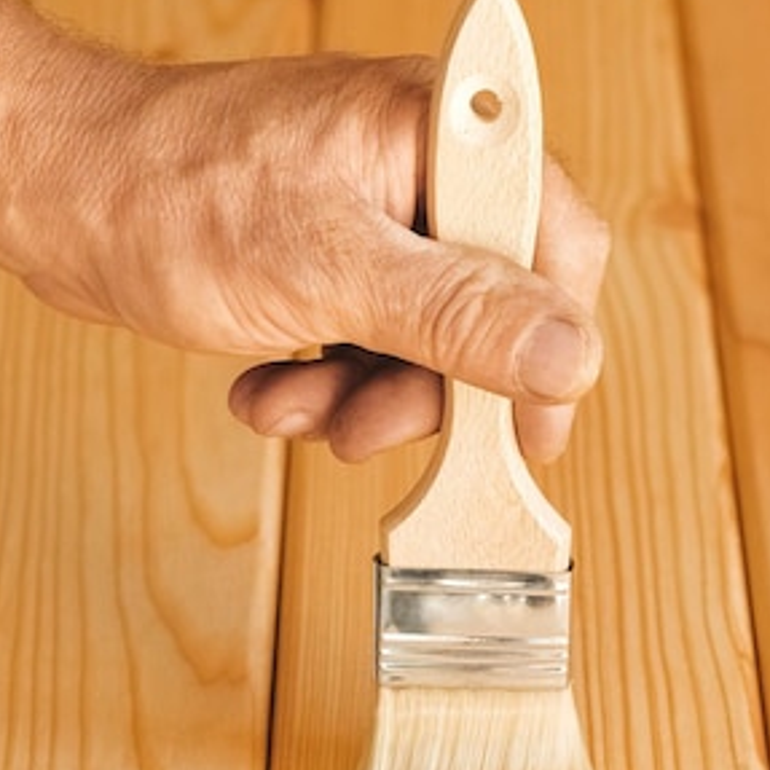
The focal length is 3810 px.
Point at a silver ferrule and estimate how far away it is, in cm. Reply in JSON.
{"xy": [470, 629], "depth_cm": 88.6}
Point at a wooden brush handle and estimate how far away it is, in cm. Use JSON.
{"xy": [486, 218], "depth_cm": 85.9}
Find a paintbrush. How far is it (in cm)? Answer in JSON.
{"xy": [478, 545], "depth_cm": 88.1}
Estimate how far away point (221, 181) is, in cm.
86.0
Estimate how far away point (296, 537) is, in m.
0.99
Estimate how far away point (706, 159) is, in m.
1.14
